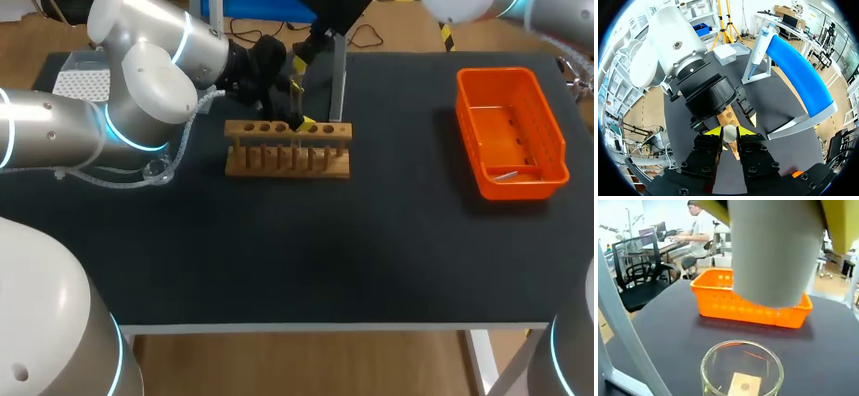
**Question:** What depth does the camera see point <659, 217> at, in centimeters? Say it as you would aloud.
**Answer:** Five hundred nineteen centimetres

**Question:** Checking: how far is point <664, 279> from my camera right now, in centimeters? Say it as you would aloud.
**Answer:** One hundred sixty-eight centimetres

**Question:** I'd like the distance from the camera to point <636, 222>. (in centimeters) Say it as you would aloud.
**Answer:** Two hundred eighty centimetres

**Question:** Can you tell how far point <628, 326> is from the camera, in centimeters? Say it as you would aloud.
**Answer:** Fifteen centimetres

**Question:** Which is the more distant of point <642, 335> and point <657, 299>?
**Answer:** Point <657, 299>

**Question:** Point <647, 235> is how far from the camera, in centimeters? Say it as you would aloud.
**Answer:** One hundred sixty-two centimetres

